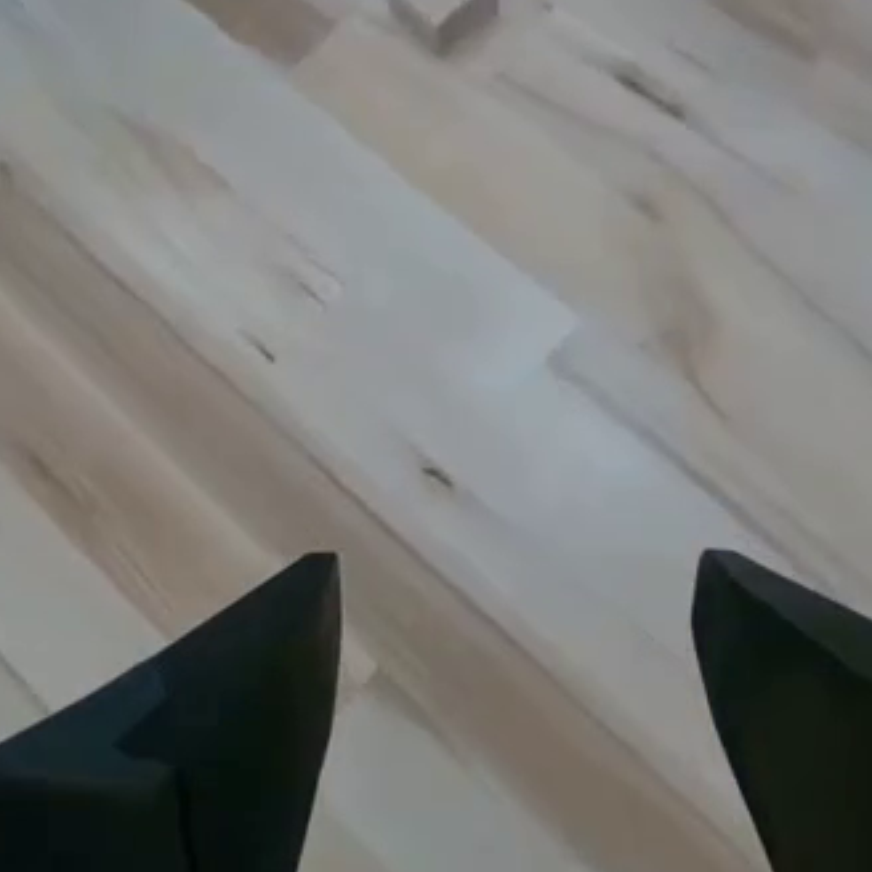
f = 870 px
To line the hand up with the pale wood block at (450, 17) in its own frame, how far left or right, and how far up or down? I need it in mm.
left 7 mm, then up 92 mm
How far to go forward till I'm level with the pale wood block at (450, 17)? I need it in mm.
~260 mm
